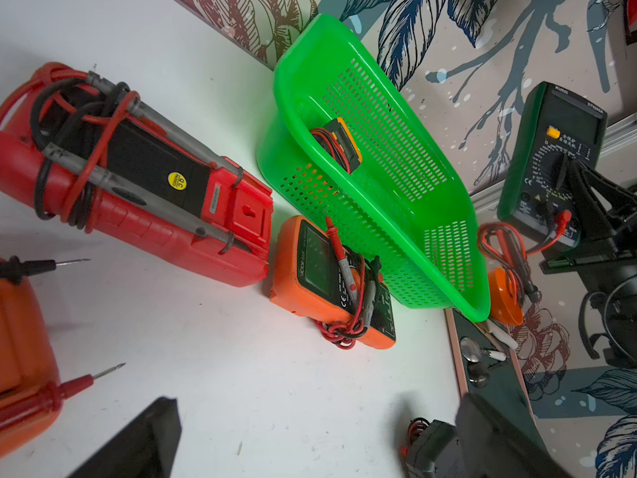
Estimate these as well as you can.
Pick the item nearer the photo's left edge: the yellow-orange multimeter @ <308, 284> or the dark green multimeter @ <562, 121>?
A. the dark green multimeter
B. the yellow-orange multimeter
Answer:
B
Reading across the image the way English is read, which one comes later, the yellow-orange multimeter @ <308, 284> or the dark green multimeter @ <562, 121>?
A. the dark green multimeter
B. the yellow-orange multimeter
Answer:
A
